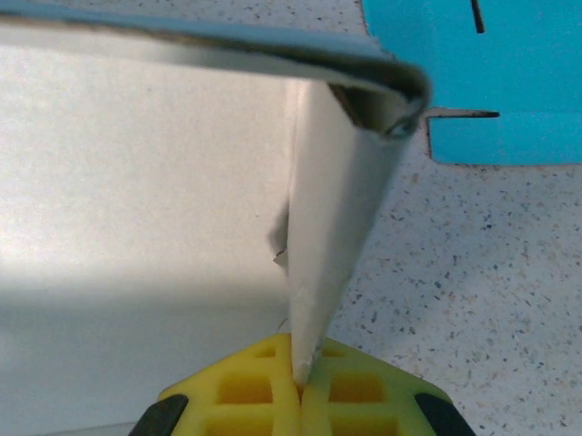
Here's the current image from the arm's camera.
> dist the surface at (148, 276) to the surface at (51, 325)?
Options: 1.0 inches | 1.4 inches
1.4 inches
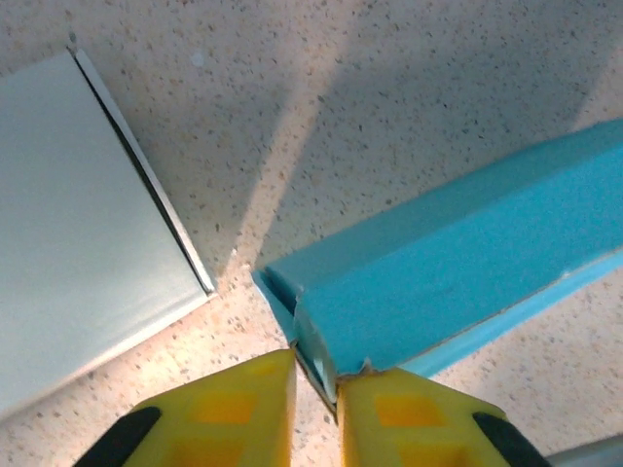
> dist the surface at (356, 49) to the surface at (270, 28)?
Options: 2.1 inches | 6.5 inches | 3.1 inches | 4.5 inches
2.1 inches
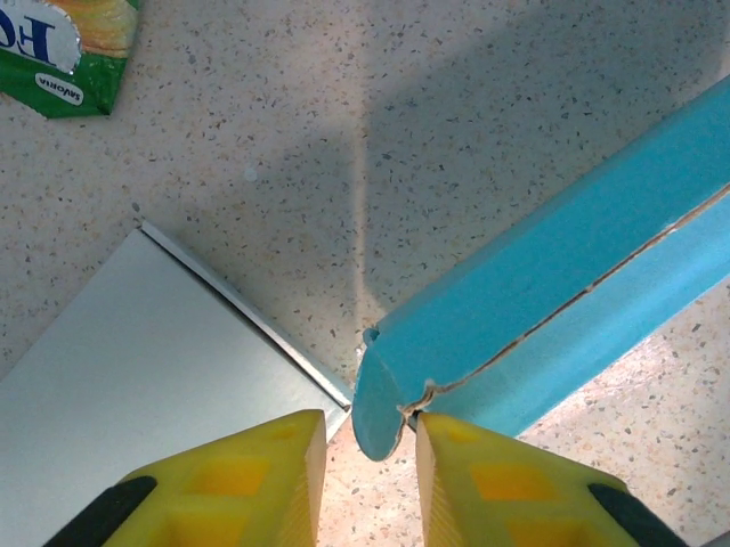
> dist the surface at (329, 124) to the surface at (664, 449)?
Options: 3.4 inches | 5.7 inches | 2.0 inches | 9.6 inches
9.6 inches
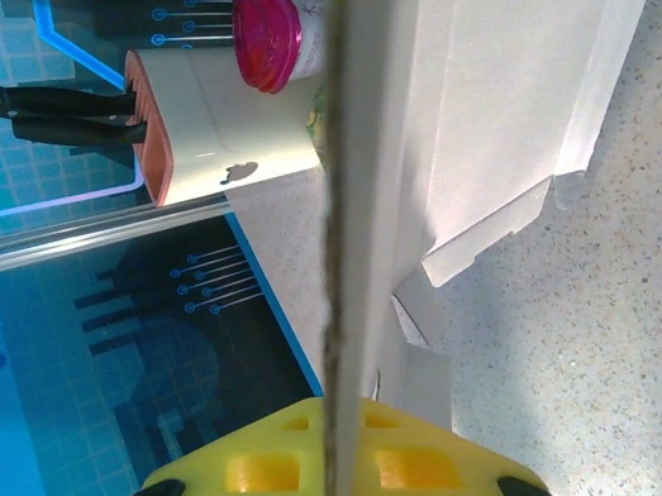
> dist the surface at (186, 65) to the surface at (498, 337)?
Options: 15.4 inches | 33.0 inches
15.4 inches
